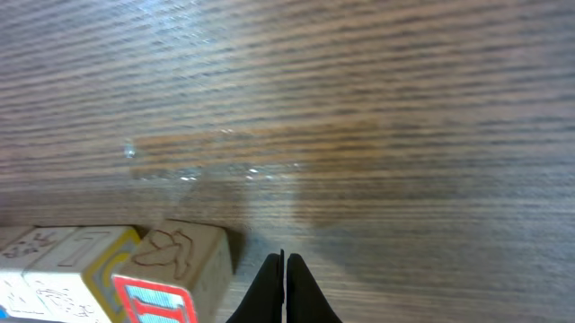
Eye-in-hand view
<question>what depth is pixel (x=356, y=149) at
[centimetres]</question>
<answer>8.8</answer>
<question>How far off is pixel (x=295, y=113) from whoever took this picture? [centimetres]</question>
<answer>8.7</answer>
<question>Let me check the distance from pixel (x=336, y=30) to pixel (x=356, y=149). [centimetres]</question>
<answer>3.4</answer>
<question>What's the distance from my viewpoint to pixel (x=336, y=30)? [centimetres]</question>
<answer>7.4</answer>
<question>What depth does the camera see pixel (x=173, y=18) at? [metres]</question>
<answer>0.082</answer>
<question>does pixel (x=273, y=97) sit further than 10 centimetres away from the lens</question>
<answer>no</answer>
